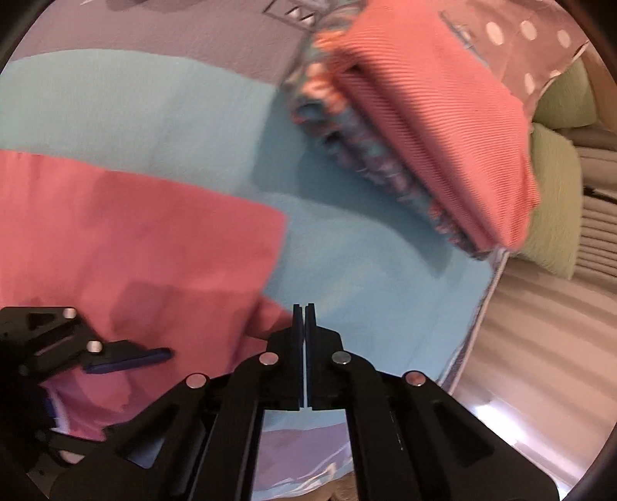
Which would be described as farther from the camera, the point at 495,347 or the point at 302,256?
the point at 495,347

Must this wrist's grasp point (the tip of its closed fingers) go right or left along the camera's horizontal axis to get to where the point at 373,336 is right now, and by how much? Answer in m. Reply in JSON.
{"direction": "right", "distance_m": 0.051}

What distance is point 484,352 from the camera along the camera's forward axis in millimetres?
790

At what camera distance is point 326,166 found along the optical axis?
0.13 m

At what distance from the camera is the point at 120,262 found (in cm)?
9.0

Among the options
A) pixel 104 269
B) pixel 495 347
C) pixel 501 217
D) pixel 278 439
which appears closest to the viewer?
pixel 104 269

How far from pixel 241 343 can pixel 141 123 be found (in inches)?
5.18

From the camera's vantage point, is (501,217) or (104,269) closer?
(104,269)

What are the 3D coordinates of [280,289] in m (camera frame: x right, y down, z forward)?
(-0.014, 0.022, 0.133)

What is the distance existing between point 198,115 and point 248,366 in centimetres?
11.6

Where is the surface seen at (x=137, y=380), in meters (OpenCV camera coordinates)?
(-0.099, 0.077, 0.096)

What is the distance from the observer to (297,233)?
13.0 cm

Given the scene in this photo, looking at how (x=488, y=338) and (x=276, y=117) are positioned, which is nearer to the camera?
(x=276, y=117)

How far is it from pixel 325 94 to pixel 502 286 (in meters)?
1.19

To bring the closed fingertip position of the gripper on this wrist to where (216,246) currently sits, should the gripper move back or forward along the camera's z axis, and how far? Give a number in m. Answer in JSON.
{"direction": "back", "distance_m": 0.020}

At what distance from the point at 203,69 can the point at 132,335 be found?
0.15 metres

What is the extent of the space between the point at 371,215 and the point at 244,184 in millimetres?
79

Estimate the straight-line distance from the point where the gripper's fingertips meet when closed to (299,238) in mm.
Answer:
43

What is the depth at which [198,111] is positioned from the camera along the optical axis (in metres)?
0.10

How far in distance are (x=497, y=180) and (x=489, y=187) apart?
14mm

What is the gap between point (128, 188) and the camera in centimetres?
8.6

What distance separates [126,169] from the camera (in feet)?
0.29

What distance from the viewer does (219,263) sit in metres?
0.11

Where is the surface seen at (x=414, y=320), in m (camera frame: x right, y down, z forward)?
(0.098, 0.064, 0.192)

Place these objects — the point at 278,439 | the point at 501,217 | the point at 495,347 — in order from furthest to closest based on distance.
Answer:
the point at 495,347 > the point at 278,439 > the point at 501,217

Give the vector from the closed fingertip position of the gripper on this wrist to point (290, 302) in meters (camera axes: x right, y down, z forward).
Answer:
(-0.010, -0.006, 0.008)

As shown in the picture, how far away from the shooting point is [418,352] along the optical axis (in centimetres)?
22.2
